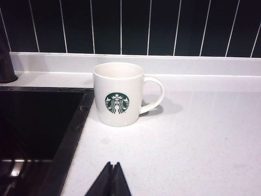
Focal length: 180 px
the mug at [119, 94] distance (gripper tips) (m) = 0.196
